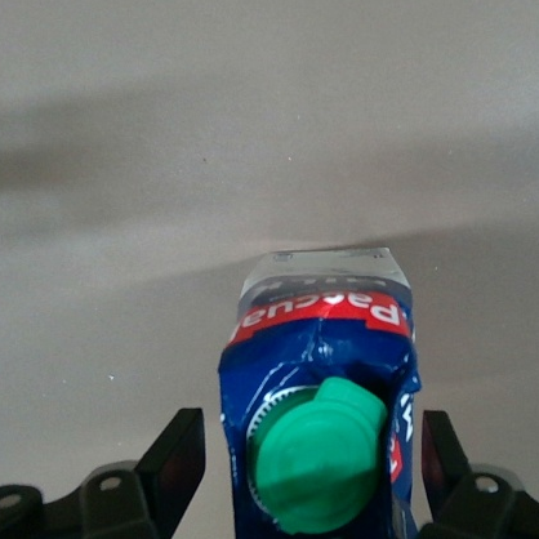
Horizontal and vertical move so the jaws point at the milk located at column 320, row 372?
5 mm right and 39 mm up.
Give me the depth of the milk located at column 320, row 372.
122 mm.
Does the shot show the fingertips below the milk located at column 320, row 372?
Yes.
